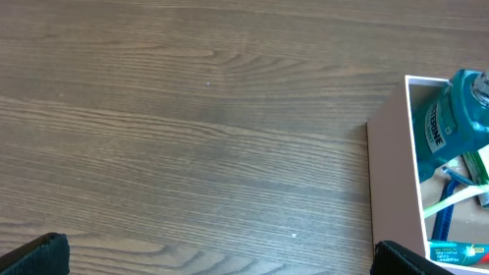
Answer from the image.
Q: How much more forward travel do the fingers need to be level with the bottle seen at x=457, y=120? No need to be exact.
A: ~7 in
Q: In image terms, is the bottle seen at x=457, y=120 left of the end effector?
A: no
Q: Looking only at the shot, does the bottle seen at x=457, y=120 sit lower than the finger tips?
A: no
